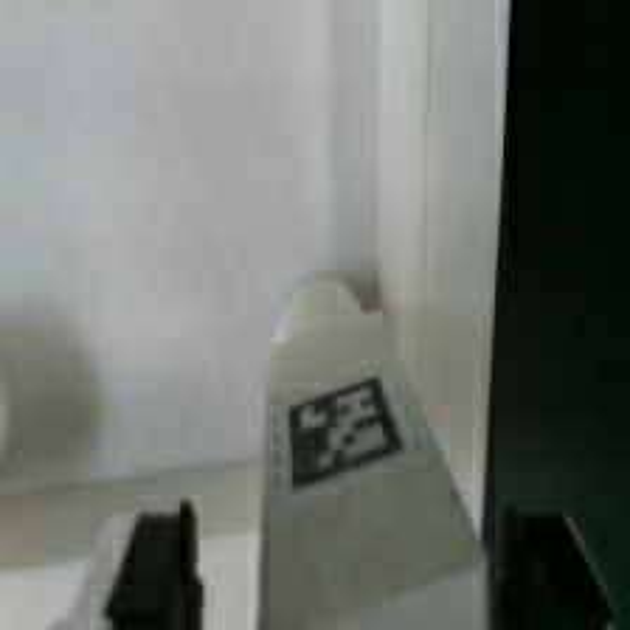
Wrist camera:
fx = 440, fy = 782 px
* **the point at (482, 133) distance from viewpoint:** 11.7 cm
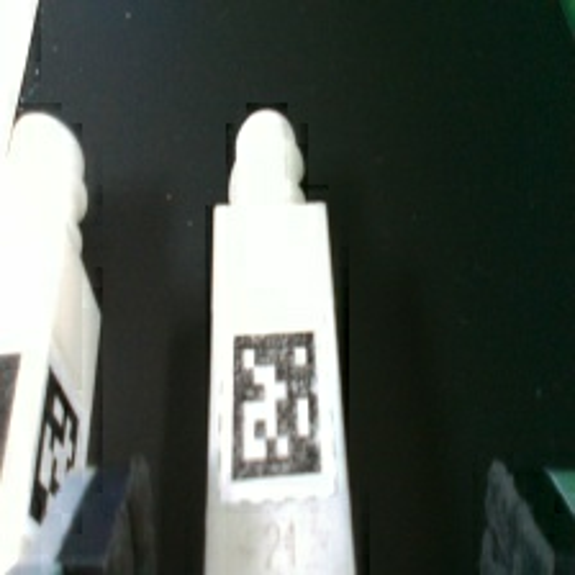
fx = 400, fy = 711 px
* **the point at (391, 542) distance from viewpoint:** 11.3 cm
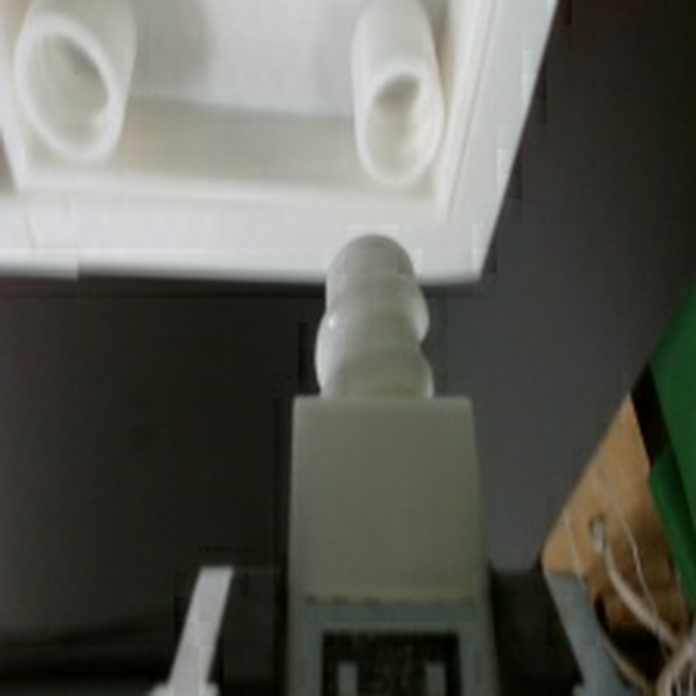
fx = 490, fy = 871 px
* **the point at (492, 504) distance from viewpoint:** 38.5 cm
